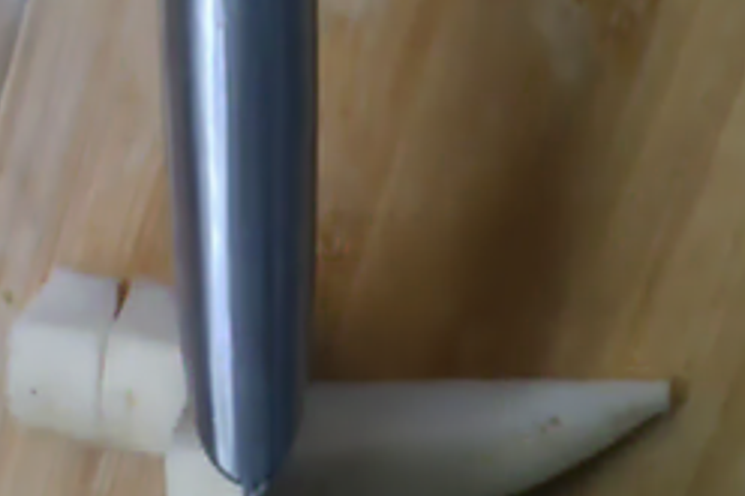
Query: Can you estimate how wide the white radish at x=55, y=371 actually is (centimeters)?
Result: 1.8 centimeters.
